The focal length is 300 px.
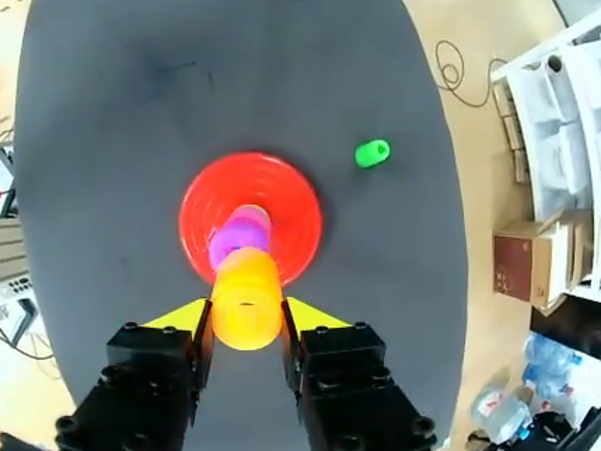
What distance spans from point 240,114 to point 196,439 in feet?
1.674

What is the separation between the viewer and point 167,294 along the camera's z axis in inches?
13.95

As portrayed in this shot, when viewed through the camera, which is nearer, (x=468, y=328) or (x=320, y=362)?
(x=320, y=362)

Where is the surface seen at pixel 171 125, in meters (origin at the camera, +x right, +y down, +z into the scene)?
(-0.162, -0.127, 0.336)

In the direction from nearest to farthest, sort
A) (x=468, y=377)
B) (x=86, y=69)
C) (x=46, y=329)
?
(x=86, y=69) → (x=46, y=329) → (x=468, y=377)

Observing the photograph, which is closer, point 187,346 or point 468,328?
point 187,346

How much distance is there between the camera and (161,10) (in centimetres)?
31.4

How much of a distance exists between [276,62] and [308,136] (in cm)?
11.1

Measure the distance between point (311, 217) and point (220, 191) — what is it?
111mm

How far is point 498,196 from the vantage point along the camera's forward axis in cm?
126.5

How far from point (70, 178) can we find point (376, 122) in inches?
17.09

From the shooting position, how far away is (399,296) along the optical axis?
39.9 cm

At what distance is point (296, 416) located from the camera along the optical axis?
0.395 metres

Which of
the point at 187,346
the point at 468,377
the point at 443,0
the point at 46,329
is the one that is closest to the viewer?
the point at 187,346

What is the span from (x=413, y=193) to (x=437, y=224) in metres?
0.061

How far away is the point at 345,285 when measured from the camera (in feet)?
1.267

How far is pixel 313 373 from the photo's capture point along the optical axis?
7.8 centimetres

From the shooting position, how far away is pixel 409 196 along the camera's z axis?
1.279ft

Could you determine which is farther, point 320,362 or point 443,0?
point 443,0

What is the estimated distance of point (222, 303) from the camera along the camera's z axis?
0.105m

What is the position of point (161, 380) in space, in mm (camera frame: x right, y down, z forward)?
(-36, 44, 67)

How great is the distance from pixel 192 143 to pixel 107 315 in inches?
10.85

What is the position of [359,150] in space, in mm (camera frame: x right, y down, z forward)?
(77, -94, 367)
